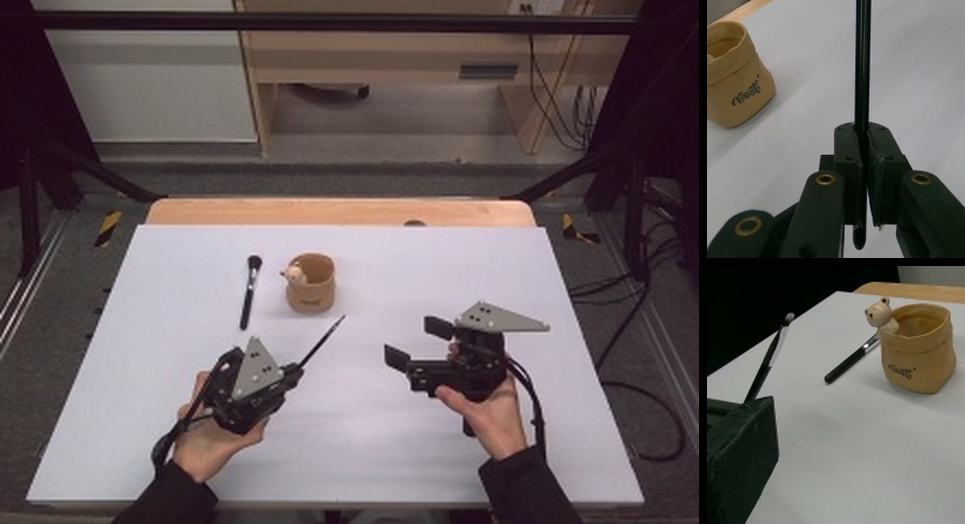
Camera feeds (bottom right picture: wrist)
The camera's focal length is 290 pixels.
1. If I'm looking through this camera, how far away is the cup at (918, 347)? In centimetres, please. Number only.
27.5
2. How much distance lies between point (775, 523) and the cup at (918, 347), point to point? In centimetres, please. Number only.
21.0
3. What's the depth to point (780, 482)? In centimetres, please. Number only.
29.7
